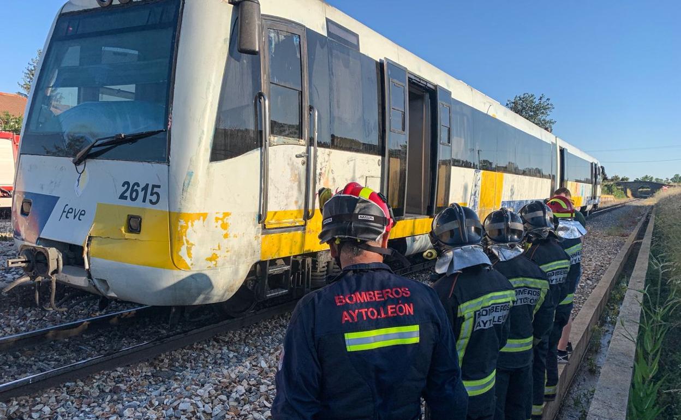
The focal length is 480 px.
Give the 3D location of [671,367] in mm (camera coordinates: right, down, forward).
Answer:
(4039, 1928, 5809)

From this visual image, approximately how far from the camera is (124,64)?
4500mm

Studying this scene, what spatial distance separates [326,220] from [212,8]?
3125 mm

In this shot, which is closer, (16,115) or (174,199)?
(174,199)

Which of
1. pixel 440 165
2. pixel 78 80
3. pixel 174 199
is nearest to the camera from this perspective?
pixel 174 199

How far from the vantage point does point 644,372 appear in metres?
4.50

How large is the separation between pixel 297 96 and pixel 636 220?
1074 inches

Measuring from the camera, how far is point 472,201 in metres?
9.67

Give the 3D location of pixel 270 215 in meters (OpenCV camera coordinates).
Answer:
(-0.69, 0.05, 4.66)

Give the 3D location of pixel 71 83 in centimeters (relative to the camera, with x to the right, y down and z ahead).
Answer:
(-271, -127, 479)

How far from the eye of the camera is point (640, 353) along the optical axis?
15.6 feet

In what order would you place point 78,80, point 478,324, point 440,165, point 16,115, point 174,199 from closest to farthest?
point 478,324 < point 174,199 < point 78,80 < point 440,165 < point 16,115

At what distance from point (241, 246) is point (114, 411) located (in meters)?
1.63

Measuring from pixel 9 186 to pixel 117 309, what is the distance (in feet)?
42.9

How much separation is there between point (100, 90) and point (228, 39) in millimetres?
1415

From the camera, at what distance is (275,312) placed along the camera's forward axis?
19.0ft

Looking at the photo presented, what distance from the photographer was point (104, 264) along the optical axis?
4180 millimetres

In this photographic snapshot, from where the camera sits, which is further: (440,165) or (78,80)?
(440,165)

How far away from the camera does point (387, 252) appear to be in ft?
5.83

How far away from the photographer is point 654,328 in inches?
228

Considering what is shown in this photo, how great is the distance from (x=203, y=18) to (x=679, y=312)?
767 cm

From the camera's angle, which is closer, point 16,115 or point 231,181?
point 231,181

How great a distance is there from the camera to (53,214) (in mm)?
4539
